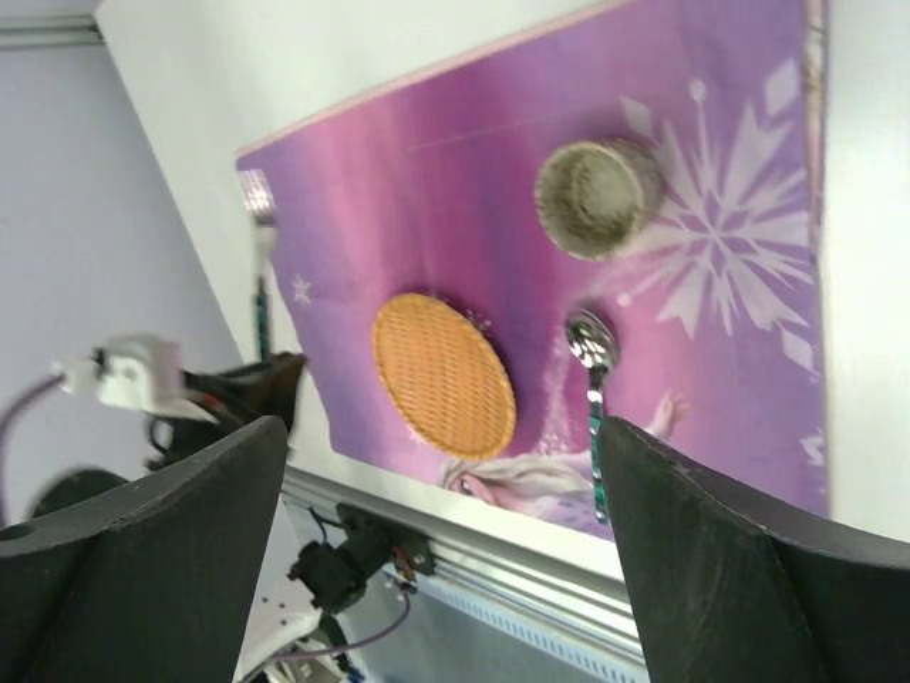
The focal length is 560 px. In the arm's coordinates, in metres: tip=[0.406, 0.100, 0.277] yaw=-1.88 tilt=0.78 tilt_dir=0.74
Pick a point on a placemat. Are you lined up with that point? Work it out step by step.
Placemat: at (403, 188)
Where the gripper would land if lowered vertically: (733, 219)
Gap right in the image: about -0.268 m
Gap up in the image: about -0.028 m, after correcting for the viewing angle (in raw pixels, the point is above the landing spot)
Image right, in the arm's axes = (cos(yaw), sin(yaw)) = (cos(-1.88), sin(-1.88)) = (-0.304, -0.953)
Image up, in the arm's axes = (-sin(yaw), cos(yaw)) = (0.953, -0.304)
Move = gap right * image right + gap up * image up = -0.268 * (-0.304, -0.953) + (-0.028) * (0.953, -0.304) = (0.055, 0.264) m
Goal = tip + move = (0.406, 0.100) + (0.055, 0.264) = (0.461, 0.364) m
Distance to move = sqrt(0.055^2 + 0.264^2) = 0.270 m
Lined up (within 0.02 m)? 0.270 >= 0.02, so no
